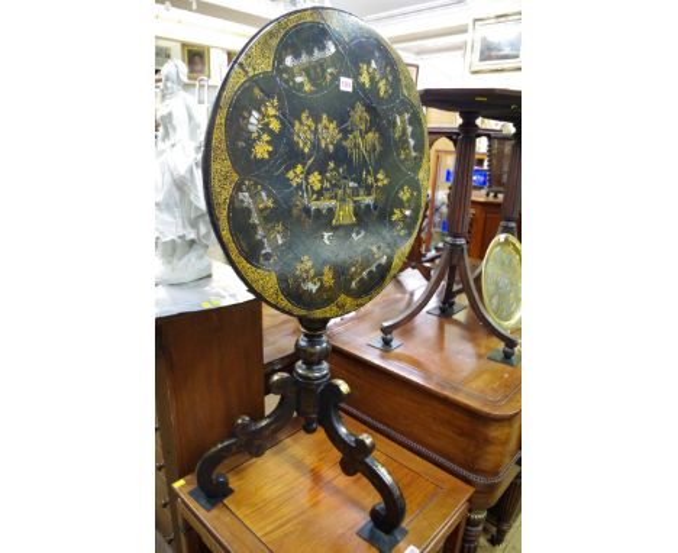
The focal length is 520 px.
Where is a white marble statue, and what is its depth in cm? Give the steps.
Position in the image: (178, 187)
Opposite edges: (176, 60), (181, 280)
Span in the image = sqrt((181 - 176)^2 + (280 - 60)^2) = 220 px
Physical span: about 52.3 cm
Depth = focal length * physical span / span in the image = 520 * 52.3 / 220 = 123.6 cm
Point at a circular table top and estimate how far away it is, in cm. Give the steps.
Position in the image: (316, 164)
Opposite edges: (313, 317), (316, 7)
Span in the image = sqrt((316 - 313)^2 + (317 - 7)^2) = 310 px
Physical span: about 57.8 cm
Depth = focal length * physical span / span in the image = 520 * 57.8 / 310 = 97.0 cm
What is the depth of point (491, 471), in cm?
129.8
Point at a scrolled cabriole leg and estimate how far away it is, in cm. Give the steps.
Position in the image: (244, 442)
Opposite edges: (196, 498), (293, 380)
Span in the image = sqrt((293 - 196)^2 + (498 - 380)^2) = 153 px
Physical span: about 34.5 cm
Depth = focal length * physical span / span in the image = 520 * 34.5 / 153 = 117.3 cm
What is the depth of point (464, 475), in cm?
131.4
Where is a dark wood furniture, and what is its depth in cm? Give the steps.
Position in the image: (462, 213)
Opposite edges: (451, 314), (486, 89)
Span in the image = sqrt((486 - 451)^2 + (314 - 89)^2) = 228 px
Physical span: about 69.3 cm
Depth = focal length * physical span / span in the image = 520 * 69.3 / 228 = 158.1 cm
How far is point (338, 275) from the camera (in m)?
1.04
